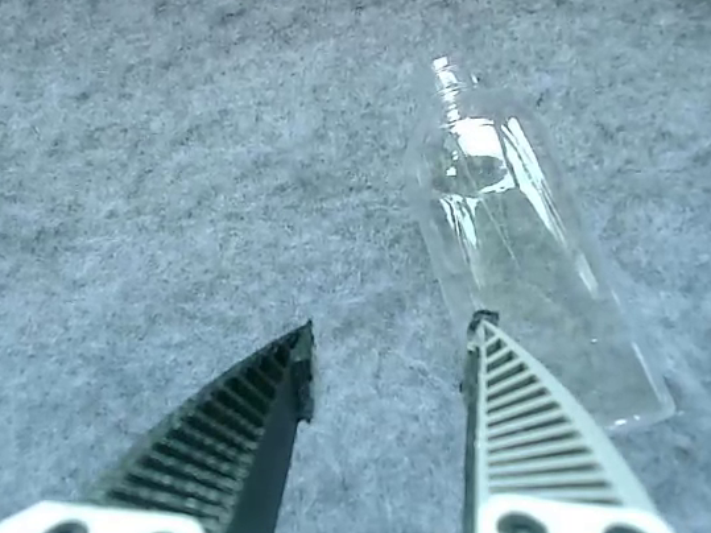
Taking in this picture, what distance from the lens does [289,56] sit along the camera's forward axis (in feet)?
0.680

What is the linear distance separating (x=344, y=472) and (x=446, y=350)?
0.144 feet

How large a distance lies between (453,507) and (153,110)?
0.155 m

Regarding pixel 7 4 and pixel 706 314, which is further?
pixel 7 4

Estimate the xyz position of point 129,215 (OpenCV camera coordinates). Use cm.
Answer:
(-7.2, -1.6, 18.6)

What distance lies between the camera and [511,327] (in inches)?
6.84

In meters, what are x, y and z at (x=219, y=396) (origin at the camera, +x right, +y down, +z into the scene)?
(-0.024, 0.023, 0.106)

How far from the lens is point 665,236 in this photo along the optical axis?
18.3cm

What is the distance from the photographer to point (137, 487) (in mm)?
84

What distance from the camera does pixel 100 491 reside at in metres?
0.082

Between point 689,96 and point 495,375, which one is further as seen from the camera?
point 689,96

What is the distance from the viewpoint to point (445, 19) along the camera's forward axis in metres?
0.212

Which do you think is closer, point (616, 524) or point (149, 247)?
point (616, 524)

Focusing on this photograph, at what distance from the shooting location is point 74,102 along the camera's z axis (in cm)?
20.2

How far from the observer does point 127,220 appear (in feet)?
0.609

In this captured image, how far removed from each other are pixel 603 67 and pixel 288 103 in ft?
0.351

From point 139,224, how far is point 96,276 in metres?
0.020

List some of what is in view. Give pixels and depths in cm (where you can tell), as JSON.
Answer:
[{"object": "clear bottle", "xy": [515, 232]}, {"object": "grey felt", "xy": [107, 139], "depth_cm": 19.6}]
